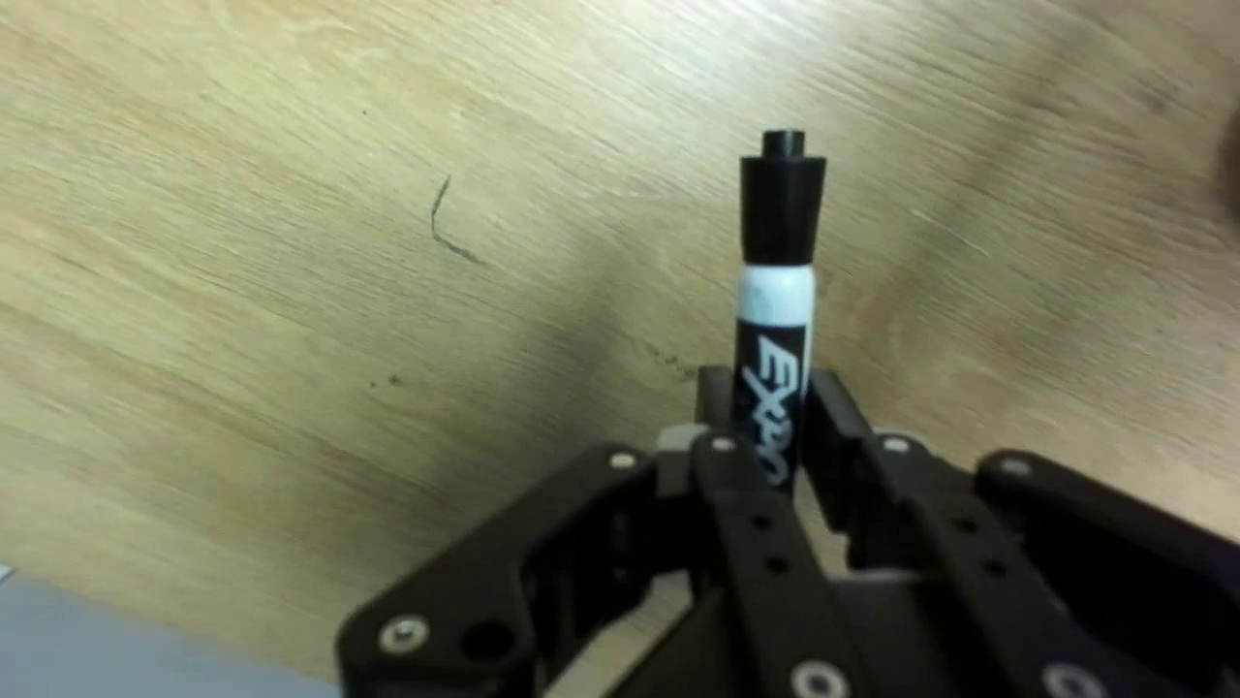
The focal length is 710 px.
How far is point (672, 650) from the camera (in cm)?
8.4
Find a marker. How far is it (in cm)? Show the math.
Pixel: (781, 213)
Endpoints: (739, 308), (813, 313)
Span in the image = √((813 - 739)² + (313 - 308)²) = 74 px
True span ≈ 1.6 cm
Depth = focal length × true span / span in the image = 710 × 1.6 / 74 = 15.4 cm
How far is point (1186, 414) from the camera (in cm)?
33.7
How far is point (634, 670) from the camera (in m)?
0.08
